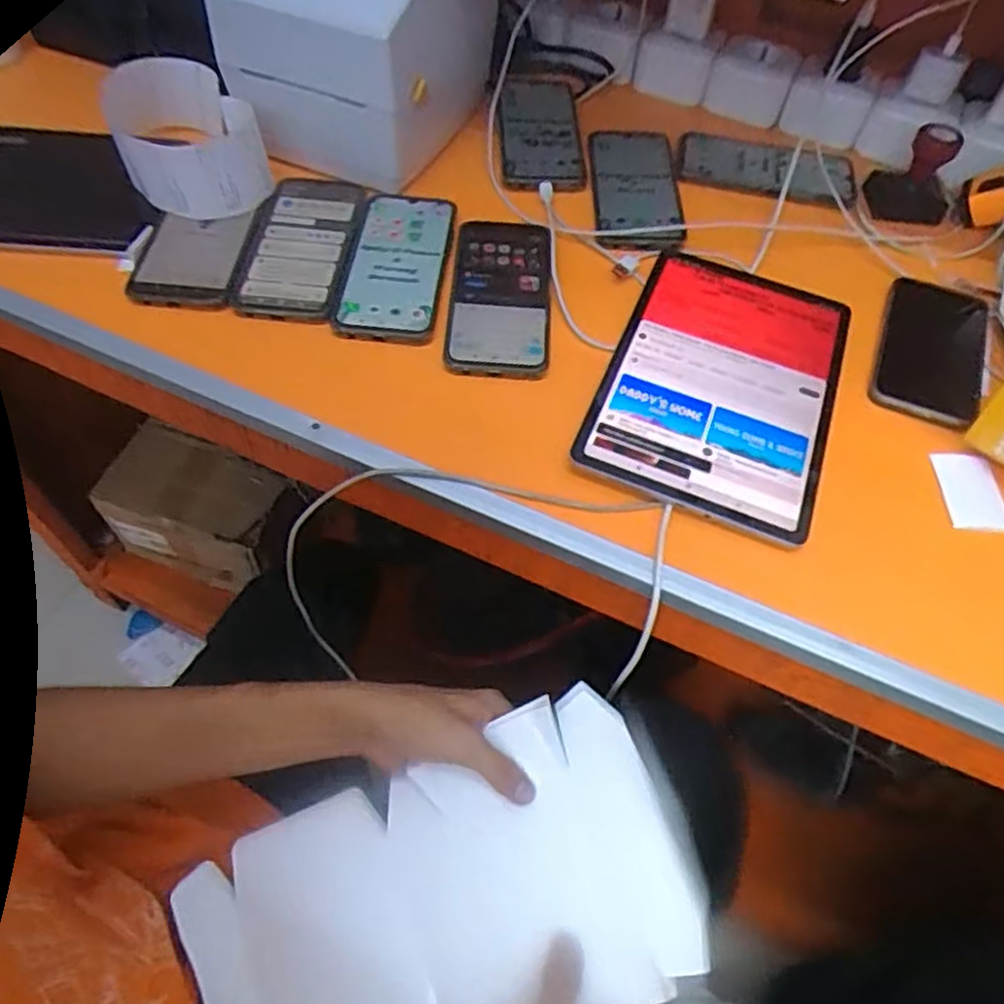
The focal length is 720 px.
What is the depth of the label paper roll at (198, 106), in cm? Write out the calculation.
Edges: (112, 138), (262, 138)
Actual span across the view ≈ 13.1 cm
Apparent span = 262 - 112 = 150 px
Depth = focal length * actual span / apparent span = 720 * 13.1 / 150 = 62.9 cm
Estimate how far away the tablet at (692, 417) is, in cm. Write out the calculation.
Edges: (609, 359), (827, 440)
Actual span across the view ≈ 17.5 cm
Apparent span = sqrt((827 - 609)^2 + (440 - 359)^2) = 233 px
Depth = focal length * actual span / apparent span = 720 * 17.5 / 233 = 54.1 cm
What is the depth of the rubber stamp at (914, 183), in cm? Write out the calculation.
Edges: (927, 123), (927, 225)
Actual span across the view ≈ 9.4 cm
Apparent span = 225 - 123 = 102 px
Depth = focal length * actual span / apparent span = 720 * 9.4 / 102 = 66.4 cm
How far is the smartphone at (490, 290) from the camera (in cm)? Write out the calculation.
Edges: (497, 222), (497, 376)
Actual span across the view ≈ 12.5 cm
Apparent span = 376 - 222 = 154 px
Depth = focal length * actual span / apparent span = 720 * 12.5 / 154 = 58.4 cm
